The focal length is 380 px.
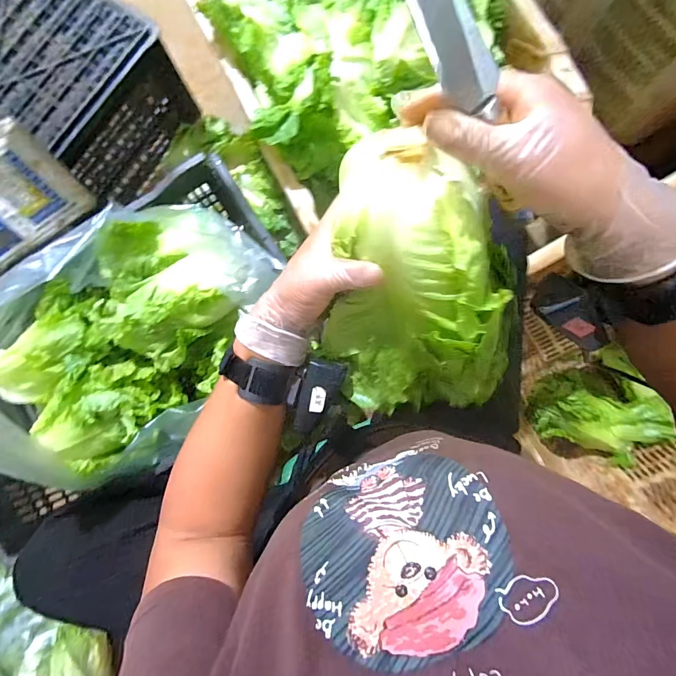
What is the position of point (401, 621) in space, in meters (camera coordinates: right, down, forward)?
(0.033, 0.149, 0.198)

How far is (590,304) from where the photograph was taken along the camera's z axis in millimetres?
261

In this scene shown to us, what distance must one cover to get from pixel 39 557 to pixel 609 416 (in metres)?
0.963

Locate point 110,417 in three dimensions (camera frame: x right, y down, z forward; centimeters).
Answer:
(-33.4, 11.7, 55.1)

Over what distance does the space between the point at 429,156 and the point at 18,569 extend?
62.0 cm

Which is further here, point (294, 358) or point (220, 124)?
point (220, 124)

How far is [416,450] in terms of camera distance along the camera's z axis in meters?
0.282

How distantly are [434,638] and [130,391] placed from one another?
0.523 metres

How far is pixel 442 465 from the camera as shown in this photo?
0.257 m

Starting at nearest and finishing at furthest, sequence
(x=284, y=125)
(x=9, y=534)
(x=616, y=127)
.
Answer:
(x=284, y=125) < (x=9, y=534) < (x=616, y=127)

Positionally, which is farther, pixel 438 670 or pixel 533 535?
pixel 533 535

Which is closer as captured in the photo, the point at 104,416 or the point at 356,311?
the point at 356,311

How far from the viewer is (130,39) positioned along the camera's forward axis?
2.441 ft

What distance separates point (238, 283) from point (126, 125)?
68.7 cm

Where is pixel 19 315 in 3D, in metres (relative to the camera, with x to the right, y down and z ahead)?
(-0.536, -0.039, 0.633)

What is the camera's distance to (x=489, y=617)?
0.624ft

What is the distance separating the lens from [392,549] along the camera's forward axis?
23.6cm

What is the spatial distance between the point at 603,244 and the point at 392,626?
243 mm

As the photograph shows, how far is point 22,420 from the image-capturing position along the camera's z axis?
669 mm

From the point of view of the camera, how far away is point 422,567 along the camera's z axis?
0.223 m

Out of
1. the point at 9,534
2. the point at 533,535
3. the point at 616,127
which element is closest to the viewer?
the point at 533,535

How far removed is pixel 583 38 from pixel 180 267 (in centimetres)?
78.1

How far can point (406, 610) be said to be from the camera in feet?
0.666
